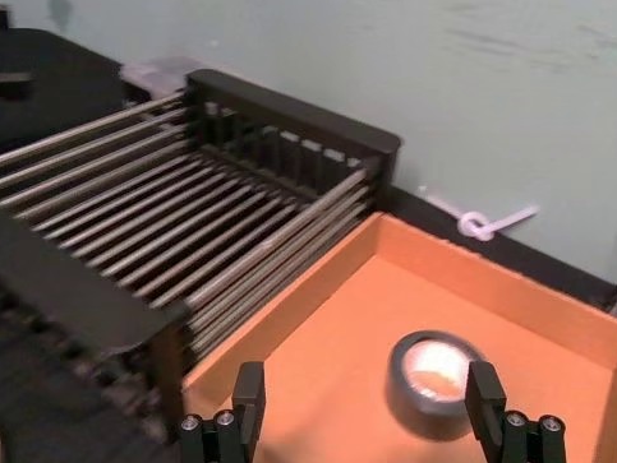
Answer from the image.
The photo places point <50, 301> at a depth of 23.1 cm.
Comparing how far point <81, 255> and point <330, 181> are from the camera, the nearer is point <81, 255>.
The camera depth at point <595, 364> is 32.4 cm.
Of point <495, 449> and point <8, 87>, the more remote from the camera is point <8, 87>.
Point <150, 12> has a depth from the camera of 65.1 cm.
